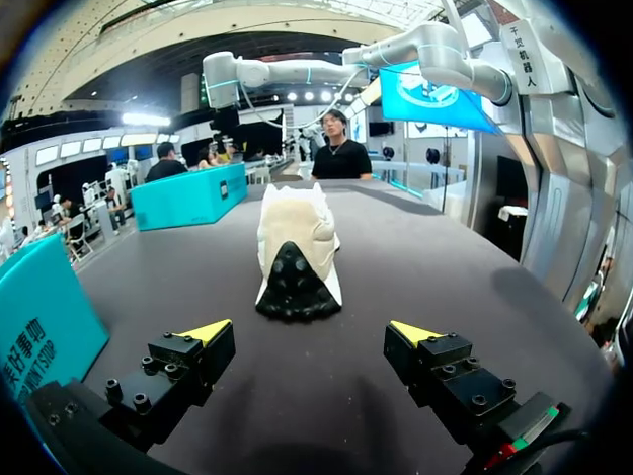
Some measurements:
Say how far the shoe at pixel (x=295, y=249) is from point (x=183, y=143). Roughly 744.7 centimetres in a straight line.
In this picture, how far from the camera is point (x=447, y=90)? Roughly 113.7 centimetres from the viewpoint.
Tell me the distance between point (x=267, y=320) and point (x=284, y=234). Best guess: 9.5 centimetres.
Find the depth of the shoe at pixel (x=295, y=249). It's about 17.9 centimetres away.
